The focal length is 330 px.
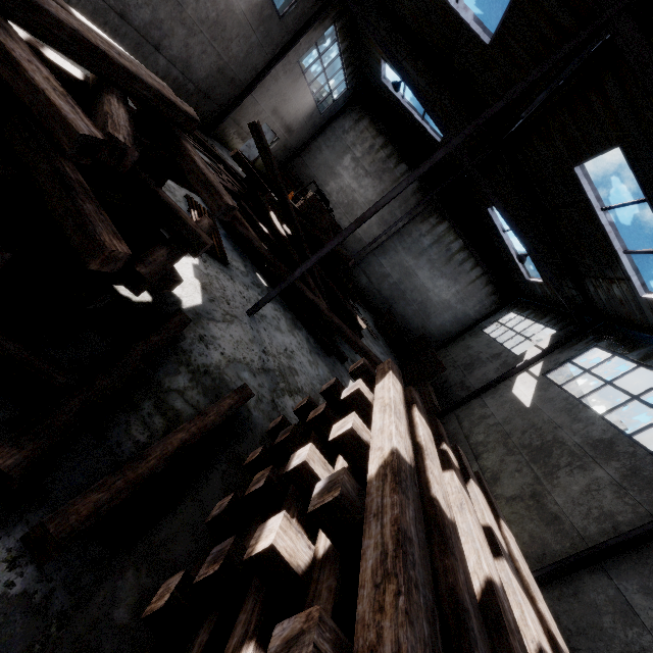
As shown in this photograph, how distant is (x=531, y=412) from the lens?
1110 cm

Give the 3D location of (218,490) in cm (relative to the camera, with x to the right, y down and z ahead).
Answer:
(-111, 169, 338)

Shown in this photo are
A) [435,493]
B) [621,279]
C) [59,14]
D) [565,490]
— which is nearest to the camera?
[435,493]

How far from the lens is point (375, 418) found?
2.81 meters

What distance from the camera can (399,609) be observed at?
1168 mm

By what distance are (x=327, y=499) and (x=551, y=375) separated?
44.9 m

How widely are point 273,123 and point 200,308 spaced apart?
15251 millimetres

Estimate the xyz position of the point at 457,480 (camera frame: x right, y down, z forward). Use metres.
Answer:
(1.24, 1.45, 3.08)

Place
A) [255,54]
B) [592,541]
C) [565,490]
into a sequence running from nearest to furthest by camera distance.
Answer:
[592,541]
[565,490]
[255,54]

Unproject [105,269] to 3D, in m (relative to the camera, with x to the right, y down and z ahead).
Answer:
(-1.69, -0.43, 2.50)

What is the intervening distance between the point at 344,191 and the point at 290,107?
5961 mm

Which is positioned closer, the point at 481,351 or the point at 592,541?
the point at 592,541

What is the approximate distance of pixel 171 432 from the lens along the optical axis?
132 inches

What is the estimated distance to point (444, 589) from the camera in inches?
64.2

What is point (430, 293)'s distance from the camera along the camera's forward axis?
21438 mm

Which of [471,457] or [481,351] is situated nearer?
[471,457]

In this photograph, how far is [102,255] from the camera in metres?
2.37

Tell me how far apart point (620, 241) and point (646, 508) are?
7.21 meters

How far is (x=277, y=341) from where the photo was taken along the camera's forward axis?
6.81 m

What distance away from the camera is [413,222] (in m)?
20.7

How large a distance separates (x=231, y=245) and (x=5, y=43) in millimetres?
5927

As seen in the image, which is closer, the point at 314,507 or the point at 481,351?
the point at 314,507

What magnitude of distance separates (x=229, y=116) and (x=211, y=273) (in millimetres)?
11232
